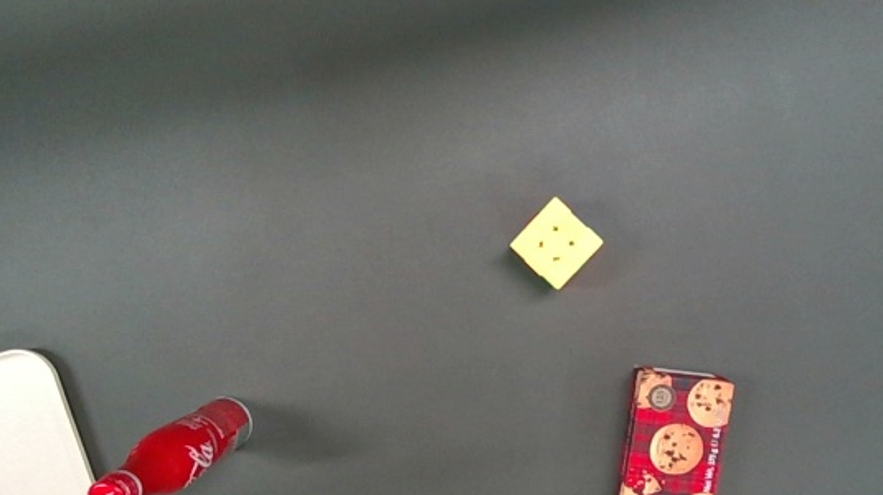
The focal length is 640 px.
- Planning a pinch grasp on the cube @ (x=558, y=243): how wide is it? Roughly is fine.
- 6 centimetres
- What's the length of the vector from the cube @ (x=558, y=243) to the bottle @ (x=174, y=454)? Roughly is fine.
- 35 centimetres
